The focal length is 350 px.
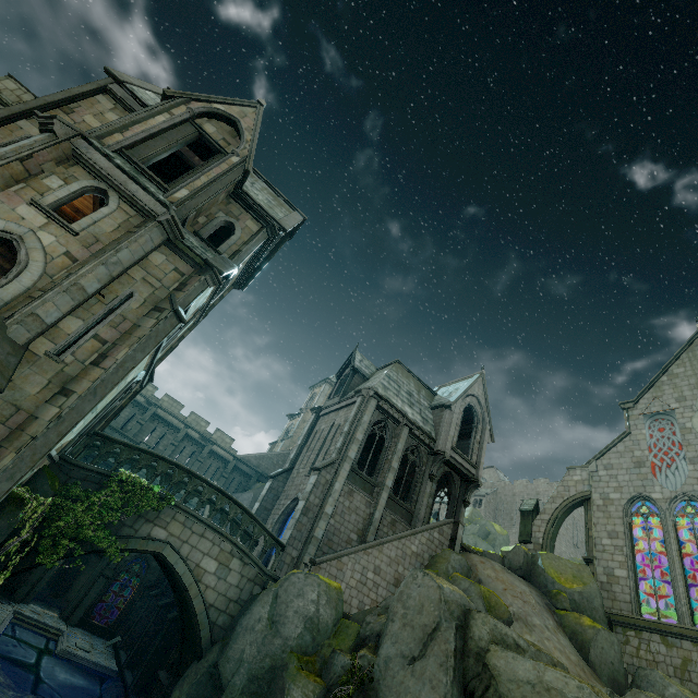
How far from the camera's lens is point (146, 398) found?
3278 cm

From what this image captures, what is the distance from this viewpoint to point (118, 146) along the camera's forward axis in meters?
12.8

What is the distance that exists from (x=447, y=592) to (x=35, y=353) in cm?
1445

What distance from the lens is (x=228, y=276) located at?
1564 centimetres

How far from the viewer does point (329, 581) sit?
13.1 meters

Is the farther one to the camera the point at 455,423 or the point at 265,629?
the point at 455,423

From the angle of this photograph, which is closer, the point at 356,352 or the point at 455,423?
the point at 455,423

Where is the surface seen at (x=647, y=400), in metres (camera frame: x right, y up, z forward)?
(21.79, -3.79, 25.50)

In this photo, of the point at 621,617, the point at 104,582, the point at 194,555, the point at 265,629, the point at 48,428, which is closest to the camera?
the point at 48,428

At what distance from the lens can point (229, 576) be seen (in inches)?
528

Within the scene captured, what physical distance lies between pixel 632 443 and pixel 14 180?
115ft

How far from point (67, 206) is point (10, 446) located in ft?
42.0

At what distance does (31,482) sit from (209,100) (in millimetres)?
16649

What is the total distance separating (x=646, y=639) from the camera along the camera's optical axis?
17.7 m

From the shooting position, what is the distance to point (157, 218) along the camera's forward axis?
40.3 ft

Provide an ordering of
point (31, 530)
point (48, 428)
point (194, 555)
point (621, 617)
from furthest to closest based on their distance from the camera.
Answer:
1. point (621, 617)
2. point (194, 555)
3. point (31, 530)
4. point (48, 428)

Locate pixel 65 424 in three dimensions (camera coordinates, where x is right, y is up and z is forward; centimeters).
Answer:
(-749, -201, 924)

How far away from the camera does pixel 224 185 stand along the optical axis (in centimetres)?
1510

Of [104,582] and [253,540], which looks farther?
[104,582]

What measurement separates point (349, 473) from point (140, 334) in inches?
587

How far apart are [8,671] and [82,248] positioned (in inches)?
683

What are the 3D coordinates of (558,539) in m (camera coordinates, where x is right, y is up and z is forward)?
(28.50, -25.83, 47.38)

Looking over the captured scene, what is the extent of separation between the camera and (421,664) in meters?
10.1
